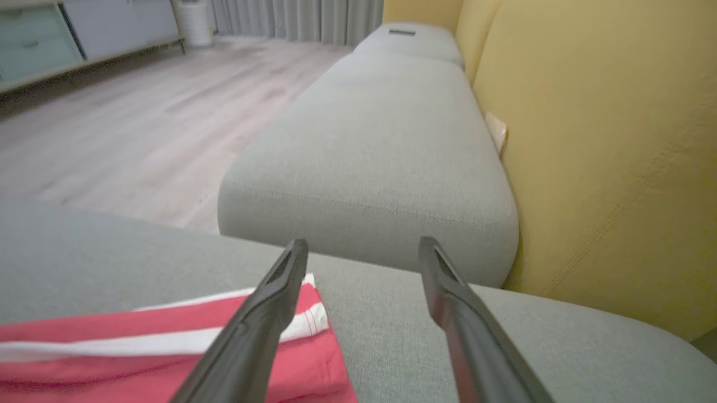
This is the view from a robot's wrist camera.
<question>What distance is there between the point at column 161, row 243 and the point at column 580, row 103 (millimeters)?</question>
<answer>615 mm.</answer>
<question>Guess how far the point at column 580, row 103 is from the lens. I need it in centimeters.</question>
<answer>40.8 cm.</answer>
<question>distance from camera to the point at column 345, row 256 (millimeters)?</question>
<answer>490 mm.</answer>
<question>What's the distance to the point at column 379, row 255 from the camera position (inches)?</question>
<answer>19.0 in.</answer>
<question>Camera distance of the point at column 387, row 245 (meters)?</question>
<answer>0.476 m.</answer>
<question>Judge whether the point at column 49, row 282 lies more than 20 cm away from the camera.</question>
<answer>Yes.</answer>
